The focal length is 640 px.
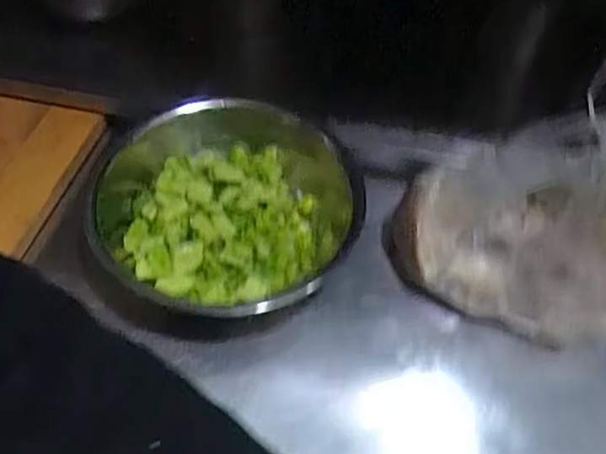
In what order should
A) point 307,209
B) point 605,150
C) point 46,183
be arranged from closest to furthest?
point 605,150
point 307,209
point 46,183

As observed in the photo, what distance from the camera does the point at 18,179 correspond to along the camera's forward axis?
2.409ft

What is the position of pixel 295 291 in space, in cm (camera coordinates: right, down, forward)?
(-0.7, 5.3, 53.2)

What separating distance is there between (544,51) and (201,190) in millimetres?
464

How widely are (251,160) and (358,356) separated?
0.23 metres

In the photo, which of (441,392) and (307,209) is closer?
(441,392)

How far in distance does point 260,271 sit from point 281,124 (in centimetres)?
16.6

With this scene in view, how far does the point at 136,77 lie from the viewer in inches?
37.65

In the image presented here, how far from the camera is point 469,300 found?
0.59 meters

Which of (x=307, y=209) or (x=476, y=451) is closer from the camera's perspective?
(x=476, y=451)

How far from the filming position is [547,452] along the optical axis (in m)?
0.57

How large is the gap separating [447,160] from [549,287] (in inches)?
5.97

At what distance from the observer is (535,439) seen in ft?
1.87

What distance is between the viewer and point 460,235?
1.984 ft

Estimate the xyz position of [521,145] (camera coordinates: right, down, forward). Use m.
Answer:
(0.185, -0.071, 0.575)

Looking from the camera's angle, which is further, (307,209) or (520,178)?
(307,209)

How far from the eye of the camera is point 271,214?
0.65 meters

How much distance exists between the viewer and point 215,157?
0.66 m

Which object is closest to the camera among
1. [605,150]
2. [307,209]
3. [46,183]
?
[605,150]

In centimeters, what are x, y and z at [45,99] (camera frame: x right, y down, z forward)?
(-30.6, -15.2, 73.1)

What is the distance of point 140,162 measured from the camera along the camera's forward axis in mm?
679

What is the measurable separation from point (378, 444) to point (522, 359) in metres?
0.15

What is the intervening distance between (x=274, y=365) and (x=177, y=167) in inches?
8.67
